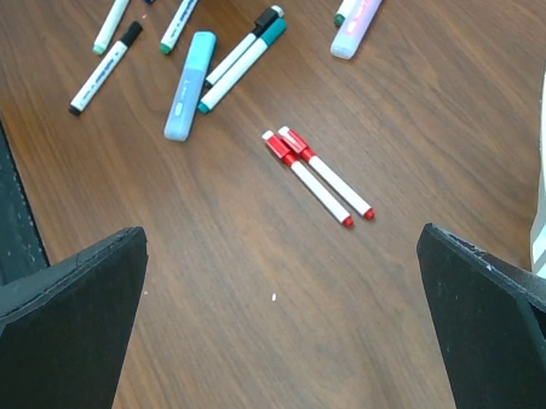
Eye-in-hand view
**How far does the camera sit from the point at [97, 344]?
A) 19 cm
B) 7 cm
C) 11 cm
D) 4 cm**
C)

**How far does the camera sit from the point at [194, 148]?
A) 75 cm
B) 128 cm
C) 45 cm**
C)

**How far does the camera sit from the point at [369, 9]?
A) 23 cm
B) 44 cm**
B)

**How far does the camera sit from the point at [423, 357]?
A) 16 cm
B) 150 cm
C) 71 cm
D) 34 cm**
D)

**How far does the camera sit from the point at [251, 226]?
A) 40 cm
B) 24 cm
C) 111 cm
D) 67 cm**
A)

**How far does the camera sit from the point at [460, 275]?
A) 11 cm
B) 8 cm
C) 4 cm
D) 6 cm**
A)

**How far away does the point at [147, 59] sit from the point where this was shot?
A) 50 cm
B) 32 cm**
A)

